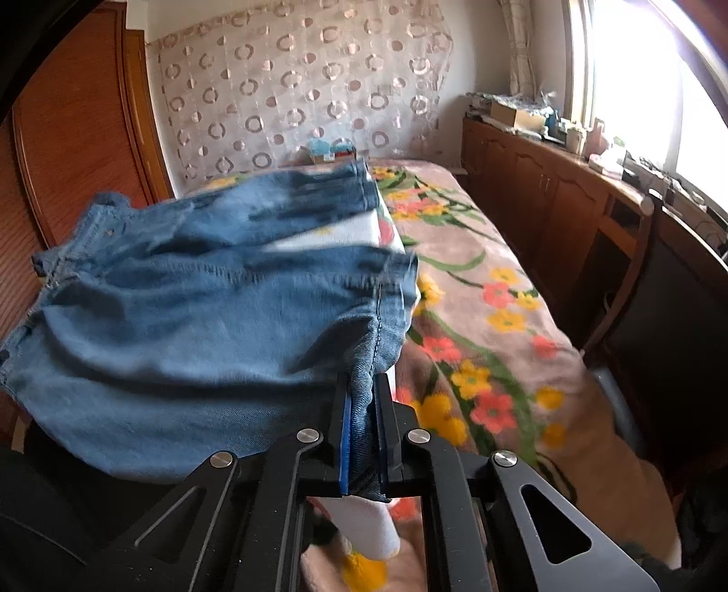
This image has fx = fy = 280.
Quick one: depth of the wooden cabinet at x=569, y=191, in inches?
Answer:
32.0 inches
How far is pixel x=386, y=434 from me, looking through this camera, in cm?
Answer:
8.1 centimeters
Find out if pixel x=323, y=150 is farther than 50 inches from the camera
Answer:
yes
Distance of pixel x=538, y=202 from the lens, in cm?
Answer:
103.8 centimeters
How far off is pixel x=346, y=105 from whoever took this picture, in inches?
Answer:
61.7 inches
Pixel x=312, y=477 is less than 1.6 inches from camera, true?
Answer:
no
